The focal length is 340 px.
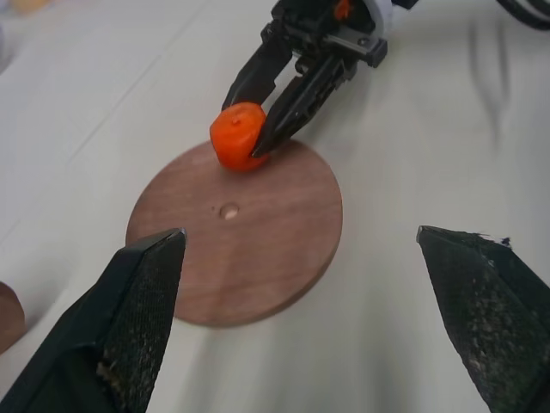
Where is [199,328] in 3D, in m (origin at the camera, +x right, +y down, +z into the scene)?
(-0.043, 0.067, 0.189)

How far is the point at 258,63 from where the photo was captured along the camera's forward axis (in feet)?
0.778

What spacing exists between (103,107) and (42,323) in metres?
0.220

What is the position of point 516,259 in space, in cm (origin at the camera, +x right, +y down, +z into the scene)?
(5.1, 1.1, 7.1)

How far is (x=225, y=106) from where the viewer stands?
23.9cm

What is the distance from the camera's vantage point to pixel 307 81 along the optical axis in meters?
0.210

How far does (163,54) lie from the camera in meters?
0.378

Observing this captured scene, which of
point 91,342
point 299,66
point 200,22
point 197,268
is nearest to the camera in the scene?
point 91,342

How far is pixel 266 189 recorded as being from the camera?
8.58 inches

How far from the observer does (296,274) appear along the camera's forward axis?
18.3cm

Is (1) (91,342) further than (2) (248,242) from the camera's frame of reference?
No

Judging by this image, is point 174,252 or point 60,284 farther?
point 60,284

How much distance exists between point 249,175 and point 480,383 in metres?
0.177

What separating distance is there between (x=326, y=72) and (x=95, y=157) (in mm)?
212

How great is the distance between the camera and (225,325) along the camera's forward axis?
18.4 centimetres

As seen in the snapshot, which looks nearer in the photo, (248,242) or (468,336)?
(468,336)

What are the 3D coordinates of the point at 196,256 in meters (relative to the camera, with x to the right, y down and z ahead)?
(-0.048, 0.028, 0.203)

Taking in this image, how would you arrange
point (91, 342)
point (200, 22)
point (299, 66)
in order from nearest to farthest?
point (91, 342) < point (299, 66) < point (200, 22)

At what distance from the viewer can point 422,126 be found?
22.9 centimetres

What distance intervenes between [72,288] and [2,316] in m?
0.039

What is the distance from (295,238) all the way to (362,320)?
56mm

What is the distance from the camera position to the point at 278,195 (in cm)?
21.3

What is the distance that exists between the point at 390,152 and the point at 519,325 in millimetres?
175
